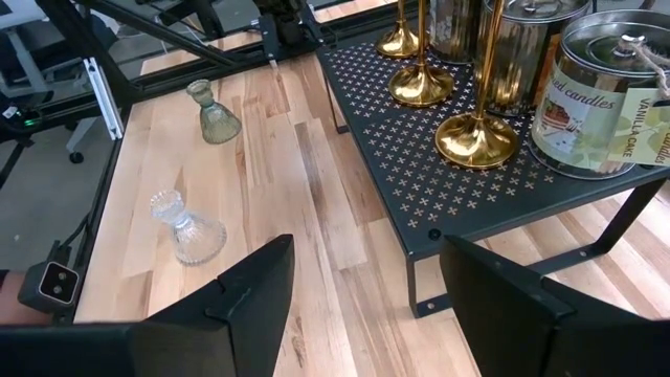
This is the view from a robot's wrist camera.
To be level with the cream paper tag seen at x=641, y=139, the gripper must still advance 4.2 in.
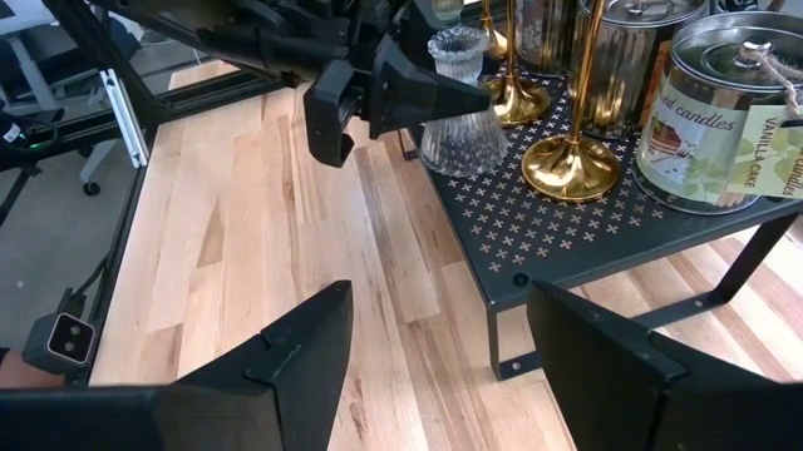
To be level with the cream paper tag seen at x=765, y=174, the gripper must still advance 4.2 in.
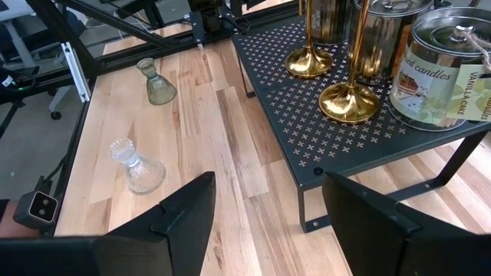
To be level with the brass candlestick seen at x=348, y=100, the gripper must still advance 7.2 in.
